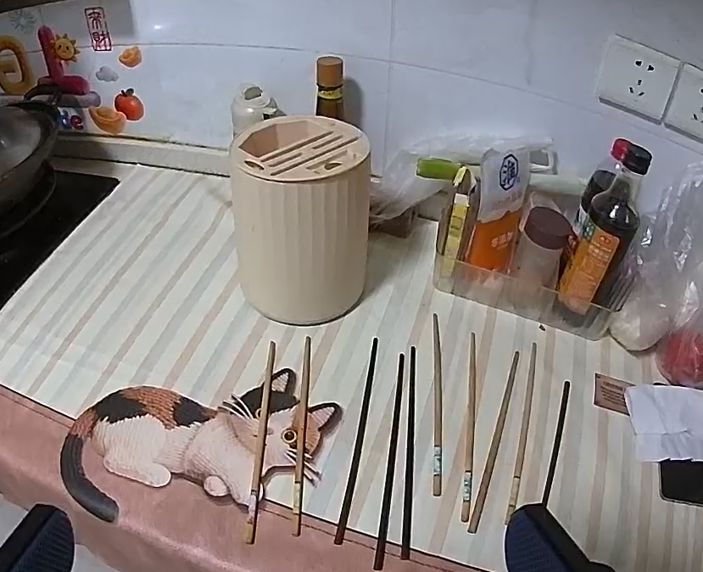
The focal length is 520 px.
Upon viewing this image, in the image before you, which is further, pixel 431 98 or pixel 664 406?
pixel 431 98

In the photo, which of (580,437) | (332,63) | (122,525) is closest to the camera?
(122,525)

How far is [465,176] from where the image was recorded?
1.909ft

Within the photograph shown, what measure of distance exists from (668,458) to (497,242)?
0.333 m

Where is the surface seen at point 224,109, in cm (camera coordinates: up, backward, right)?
(27.2, -74.0, -18.5)

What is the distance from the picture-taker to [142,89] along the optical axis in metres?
0.751

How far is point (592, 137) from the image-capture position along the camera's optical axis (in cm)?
59.2

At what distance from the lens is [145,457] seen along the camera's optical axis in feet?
1.548

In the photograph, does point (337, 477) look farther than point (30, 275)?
No

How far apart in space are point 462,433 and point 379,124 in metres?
0.417

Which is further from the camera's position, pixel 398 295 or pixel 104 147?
pixel 104 147

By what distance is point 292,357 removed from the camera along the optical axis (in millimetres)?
573

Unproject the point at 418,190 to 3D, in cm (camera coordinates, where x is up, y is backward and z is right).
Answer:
(12.7, -67.9, 9.0)

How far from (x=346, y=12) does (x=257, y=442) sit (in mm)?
516

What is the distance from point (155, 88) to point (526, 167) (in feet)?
1.847

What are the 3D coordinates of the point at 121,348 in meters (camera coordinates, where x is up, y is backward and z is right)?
(-0.070, -0.567, -0.271)

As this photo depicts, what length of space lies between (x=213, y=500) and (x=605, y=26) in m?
0.661

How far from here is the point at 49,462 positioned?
45.3 centimetres

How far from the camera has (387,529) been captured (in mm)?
438

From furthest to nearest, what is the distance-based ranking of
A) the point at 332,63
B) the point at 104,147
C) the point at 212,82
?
the point at 104,147 → the point at 212,82 → the point at 332,63

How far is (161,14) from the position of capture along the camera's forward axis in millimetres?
645

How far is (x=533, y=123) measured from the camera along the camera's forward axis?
61.1 centimetres

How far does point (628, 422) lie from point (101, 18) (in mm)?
920
